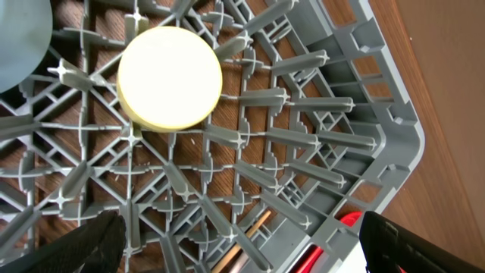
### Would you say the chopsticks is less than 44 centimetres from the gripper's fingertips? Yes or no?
Yes.

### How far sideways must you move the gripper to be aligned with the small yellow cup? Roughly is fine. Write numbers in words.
Left by four centimetres.

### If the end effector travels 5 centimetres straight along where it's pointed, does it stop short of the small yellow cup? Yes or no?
Yes.

